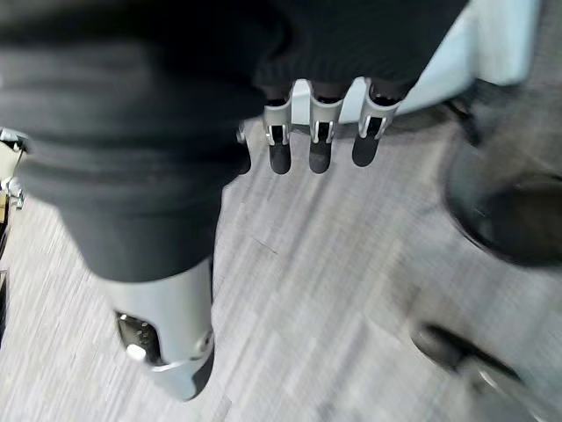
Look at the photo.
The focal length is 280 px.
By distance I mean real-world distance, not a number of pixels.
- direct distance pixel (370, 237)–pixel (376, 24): 26.5 inches.
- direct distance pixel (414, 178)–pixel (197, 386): 27.1 inches.
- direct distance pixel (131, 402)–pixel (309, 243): 43.3 inches.
